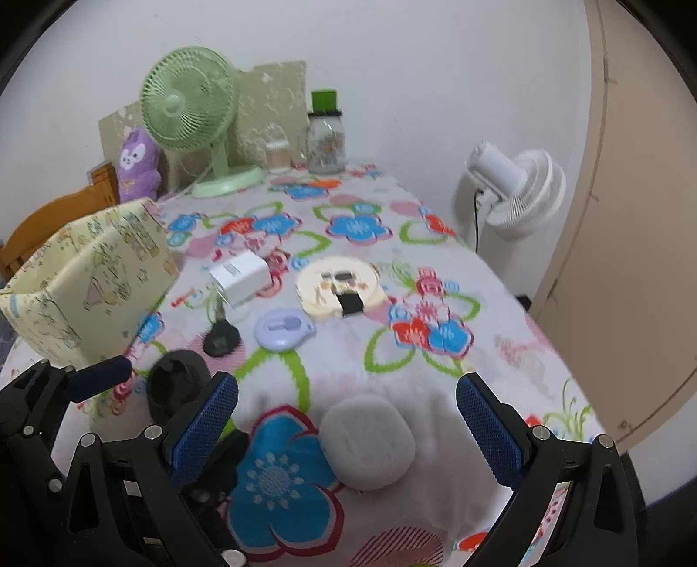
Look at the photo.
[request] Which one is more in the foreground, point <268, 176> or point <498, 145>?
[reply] Point <268, 176>
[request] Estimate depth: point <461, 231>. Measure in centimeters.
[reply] 85.3 cm
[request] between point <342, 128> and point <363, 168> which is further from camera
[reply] Point <363, 168>
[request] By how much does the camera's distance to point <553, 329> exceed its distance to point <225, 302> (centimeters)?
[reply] 78.0 cm
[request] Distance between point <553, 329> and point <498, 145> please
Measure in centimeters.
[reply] 89.0 cm
